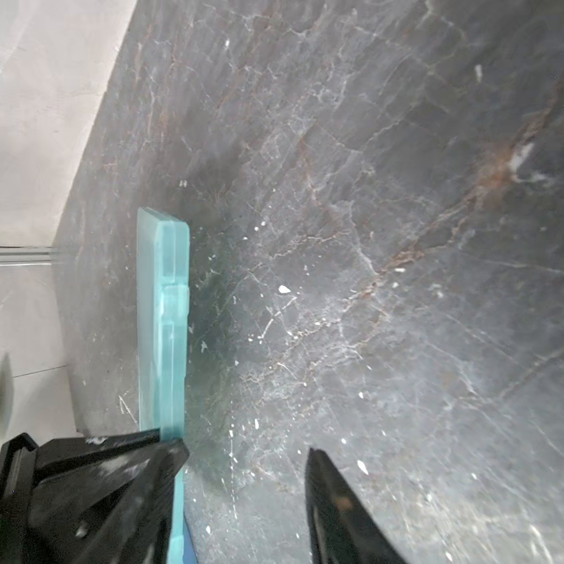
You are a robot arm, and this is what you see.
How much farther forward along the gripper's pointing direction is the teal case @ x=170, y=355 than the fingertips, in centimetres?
Approx. 8.5 cm.

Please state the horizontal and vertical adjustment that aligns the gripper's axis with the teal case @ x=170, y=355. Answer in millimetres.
44 mm to the left, 30 mm down.

